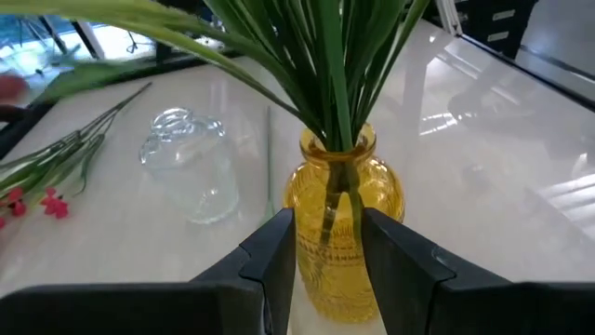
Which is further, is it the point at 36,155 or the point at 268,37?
the point at 36,155

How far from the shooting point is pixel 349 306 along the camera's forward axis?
0.178m

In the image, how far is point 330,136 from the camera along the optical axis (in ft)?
0.371

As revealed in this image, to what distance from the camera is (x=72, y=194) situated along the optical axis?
341mm

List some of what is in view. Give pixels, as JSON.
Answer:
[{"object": "clear glass vase", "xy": [187, 167]}, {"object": "yellow glass vase", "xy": [343, 223]}]

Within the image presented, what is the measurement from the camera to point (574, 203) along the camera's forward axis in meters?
0.246

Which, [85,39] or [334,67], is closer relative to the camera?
[334,67]

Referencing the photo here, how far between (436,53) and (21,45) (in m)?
4.785

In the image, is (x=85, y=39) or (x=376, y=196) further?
(x=85, y=39)

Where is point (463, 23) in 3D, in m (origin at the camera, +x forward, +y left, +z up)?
(0.616, -0.336, 0.303)

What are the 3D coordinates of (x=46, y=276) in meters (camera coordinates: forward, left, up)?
(0.261, 0.222, -0.093)

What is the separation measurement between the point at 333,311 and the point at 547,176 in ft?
0.770

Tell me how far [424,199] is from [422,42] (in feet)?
1.257

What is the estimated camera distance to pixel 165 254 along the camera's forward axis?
0.262m

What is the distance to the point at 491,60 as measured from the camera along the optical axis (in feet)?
1.480

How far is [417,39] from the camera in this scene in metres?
0.545

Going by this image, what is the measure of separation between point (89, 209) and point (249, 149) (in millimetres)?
183

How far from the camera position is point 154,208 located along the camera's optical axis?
12.08 inches
